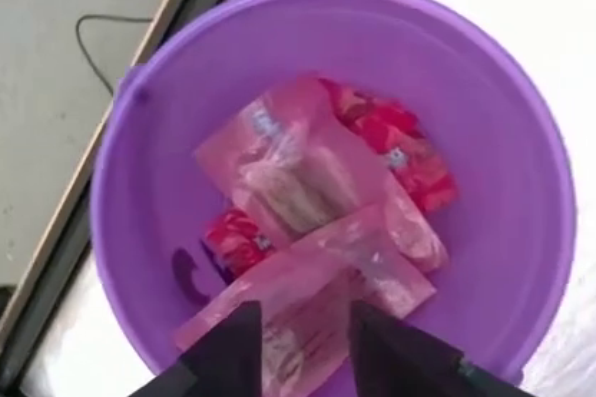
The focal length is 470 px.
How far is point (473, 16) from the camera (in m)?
0.227
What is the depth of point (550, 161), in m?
0.129
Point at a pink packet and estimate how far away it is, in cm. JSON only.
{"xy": [298, 172], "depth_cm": 19.4}
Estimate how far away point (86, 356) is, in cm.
29.0
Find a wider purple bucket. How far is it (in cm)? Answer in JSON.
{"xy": [371, 36], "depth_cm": 14.9}
